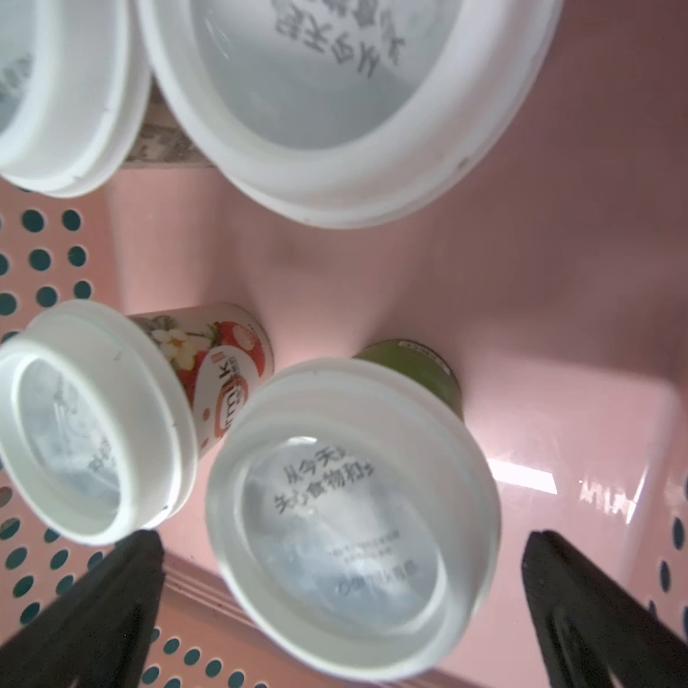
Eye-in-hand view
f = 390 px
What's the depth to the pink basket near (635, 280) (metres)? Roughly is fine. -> Around 0.12 metres.
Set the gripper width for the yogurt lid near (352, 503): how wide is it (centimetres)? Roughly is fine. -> Around 6 centimetres.
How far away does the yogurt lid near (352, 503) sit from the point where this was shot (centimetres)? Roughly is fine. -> Around 9 centimetres.
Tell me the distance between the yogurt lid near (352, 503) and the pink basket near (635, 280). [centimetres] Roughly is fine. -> Around 10 centimetres.
